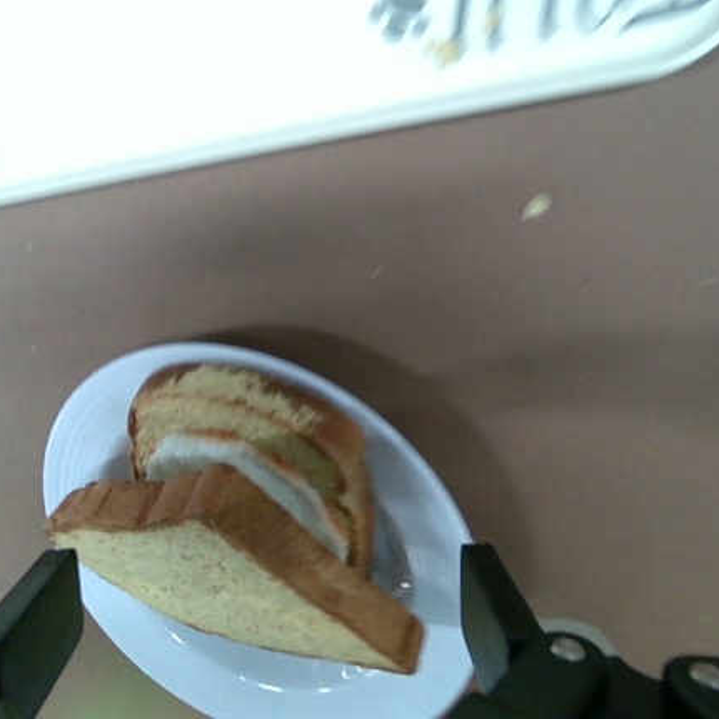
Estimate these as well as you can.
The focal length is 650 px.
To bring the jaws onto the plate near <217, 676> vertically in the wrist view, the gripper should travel 13.8 centimeters down.
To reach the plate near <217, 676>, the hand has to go left.
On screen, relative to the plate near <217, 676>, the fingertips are higher.
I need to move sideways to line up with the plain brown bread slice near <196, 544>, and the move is 2.6 centimeters left.
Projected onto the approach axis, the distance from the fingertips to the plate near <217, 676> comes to 14.6 centimeters.
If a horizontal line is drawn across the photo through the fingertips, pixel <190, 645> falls below it.
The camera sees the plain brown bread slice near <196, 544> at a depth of 20.0 centimeters.
